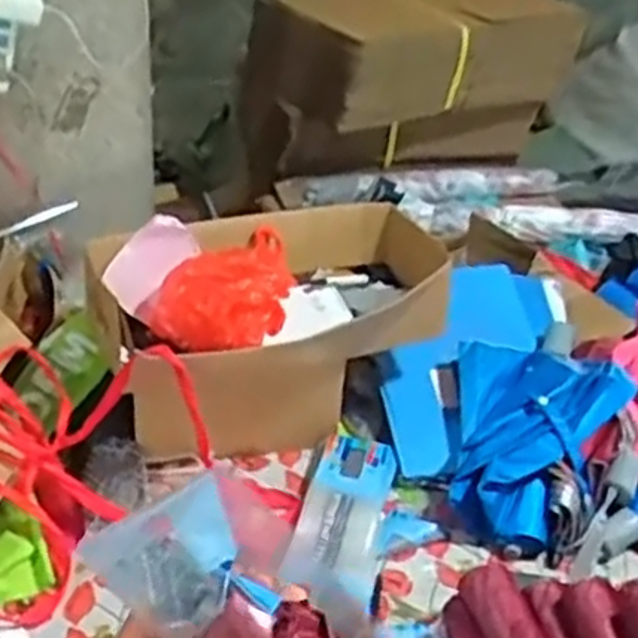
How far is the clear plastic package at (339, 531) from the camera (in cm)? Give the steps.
Edges: (384, 443), (346, 592)
True size ≈ 17.0 cm
Apparent size = √((384 − 346)² + (592 − 443)²) = 154 px
Focal length ≈ 920 px
Distance = focal length × true size / apparent size = 920 × 17.0 / 154 = 101.6 cm
